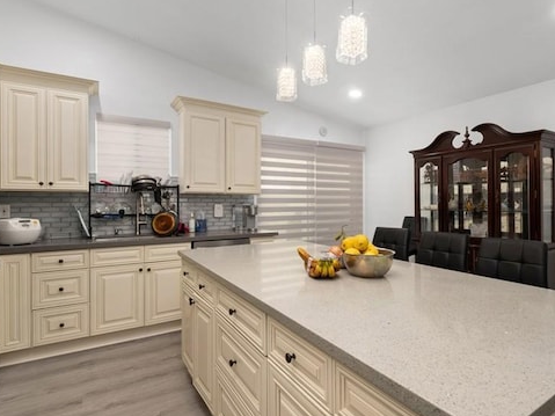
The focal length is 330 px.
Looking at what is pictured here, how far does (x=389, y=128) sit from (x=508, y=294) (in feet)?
13.0

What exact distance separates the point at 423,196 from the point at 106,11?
12.9ft

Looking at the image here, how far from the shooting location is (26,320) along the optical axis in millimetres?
2744

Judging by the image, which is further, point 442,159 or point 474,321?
point 442,159

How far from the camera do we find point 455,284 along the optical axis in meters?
1.37

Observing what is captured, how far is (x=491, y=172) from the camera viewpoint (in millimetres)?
3205

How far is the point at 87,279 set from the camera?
9.58ft

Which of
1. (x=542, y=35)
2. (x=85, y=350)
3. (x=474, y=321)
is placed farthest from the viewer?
(x=85, y=350)

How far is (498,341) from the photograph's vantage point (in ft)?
2.65

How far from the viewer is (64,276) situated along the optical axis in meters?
2.84

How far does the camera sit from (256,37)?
3145 mm

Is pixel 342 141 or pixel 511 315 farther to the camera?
pixel 342 141

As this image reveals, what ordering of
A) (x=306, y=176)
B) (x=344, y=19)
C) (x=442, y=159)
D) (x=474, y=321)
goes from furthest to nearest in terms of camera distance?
(x=306, y=176), (x=442, y=159), (x=344, y=19), (x=474, y=321)

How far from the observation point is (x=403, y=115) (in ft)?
14.4

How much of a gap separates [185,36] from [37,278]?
2567 mm

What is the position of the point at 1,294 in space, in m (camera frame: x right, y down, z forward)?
(-2.05, 0.64, 2.63)

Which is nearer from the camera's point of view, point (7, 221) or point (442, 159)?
point (7, 221)

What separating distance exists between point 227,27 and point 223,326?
8.89ft

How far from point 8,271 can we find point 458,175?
4269 mm

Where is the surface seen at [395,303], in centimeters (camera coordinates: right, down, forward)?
(42, 33, 114)

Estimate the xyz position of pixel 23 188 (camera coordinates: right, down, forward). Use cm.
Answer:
(-214, -17, 293)

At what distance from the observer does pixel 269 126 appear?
440 cm

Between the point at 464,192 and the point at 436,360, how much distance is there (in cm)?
335
